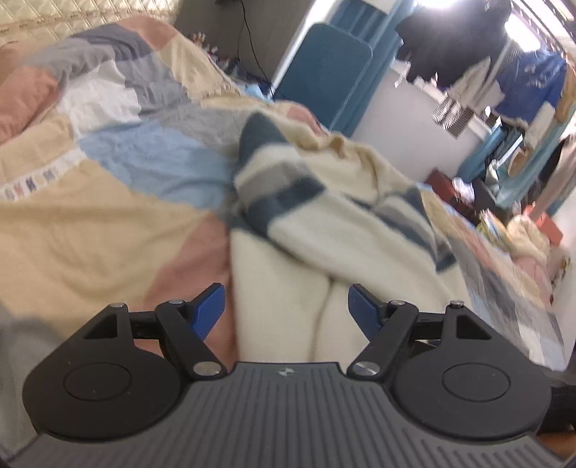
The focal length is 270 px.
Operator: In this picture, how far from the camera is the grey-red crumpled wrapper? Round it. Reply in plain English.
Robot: I'd need a view that shows the grey-red crumpled wrapper, and this one doesn't.
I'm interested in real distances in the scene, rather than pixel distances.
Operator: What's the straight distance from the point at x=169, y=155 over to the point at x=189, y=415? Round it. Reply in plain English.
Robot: A string stretched from the point at x=169, y=155 to the point at x=189, y=415 would measure 15 inches.
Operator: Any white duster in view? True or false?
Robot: False.
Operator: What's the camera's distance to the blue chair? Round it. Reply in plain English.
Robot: The distance between the camera and the blue chair comes out to 46 inches.
